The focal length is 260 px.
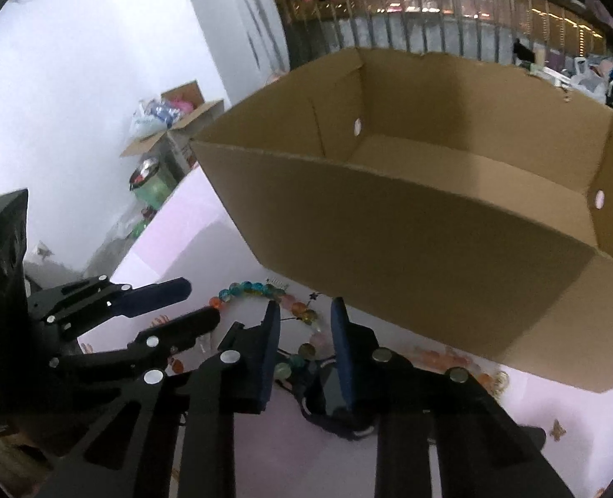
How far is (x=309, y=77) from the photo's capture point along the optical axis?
0.564 feet

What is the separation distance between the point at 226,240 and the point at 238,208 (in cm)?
10.0

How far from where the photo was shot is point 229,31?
856 millimetres

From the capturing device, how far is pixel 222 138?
0.131 meters

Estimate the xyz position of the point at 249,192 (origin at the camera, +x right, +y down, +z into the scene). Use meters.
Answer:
(-0.027, -0.027, 0.118)

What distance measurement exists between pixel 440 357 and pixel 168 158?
1.342 meters

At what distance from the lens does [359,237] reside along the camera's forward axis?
0.098 metres

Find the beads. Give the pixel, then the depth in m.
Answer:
(306, 351), 0.144 m

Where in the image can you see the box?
[390,219]

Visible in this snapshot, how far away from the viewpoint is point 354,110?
24.3cm

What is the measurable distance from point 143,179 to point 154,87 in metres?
0.673

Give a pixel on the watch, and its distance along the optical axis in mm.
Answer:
[332,387], 125 mm

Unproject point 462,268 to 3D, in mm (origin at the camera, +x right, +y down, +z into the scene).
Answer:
(54, 7, 78)

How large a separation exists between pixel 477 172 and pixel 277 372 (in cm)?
25.2

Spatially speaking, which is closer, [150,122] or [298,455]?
[298,455]

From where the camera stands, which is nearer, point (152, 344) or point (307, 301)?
point (152, 344)

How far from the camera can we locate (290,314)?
0.173 metres

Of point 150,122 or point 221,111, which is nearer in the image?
point 150,122

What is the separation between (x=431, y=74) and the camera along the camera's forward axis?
0.189m

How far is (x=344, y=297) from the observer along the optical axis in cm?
15.9
